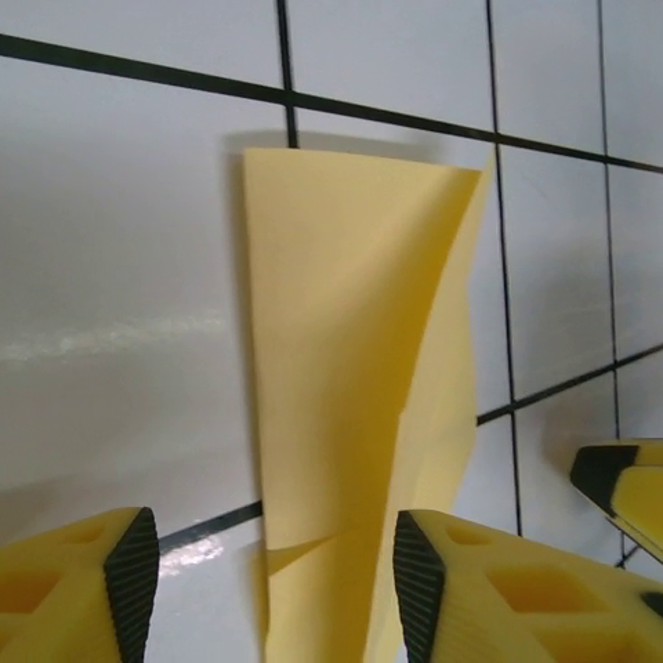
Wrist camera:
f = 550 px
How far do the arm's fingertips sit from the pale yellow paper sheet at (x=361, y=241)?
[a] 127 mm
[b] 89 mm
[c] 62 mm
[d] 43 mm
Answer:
b
